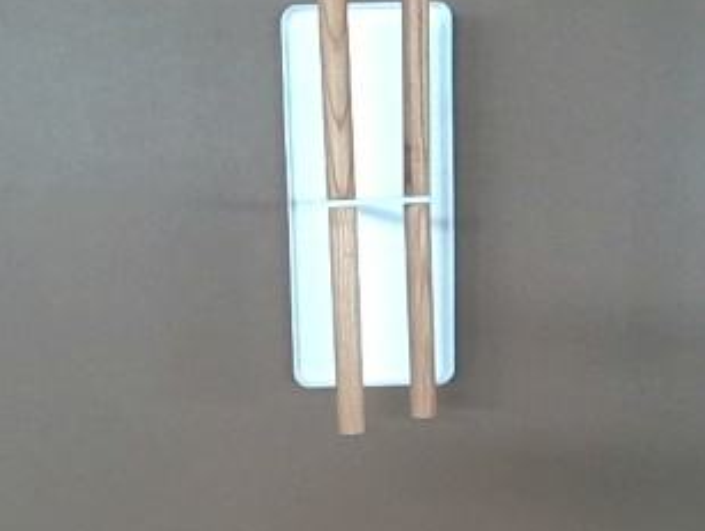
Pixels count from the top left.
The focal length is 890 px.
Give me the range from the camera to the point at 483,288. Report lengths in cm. The point at 483,288 sits about 58.8 centimeters away.
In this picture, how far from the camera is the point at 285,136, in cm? About 57.4 centimeters.
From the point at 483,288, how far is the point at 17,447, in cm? I'd say 33.3 centimeters.
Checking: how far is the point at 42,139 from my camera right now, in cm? Its depth is about 58.5 centimeters.
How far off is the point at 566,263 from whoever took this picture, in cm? Close to 58.6 centimeters.
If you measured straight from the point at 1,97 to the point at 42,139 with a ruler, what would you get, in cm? Looks like 3.6 centimeters.
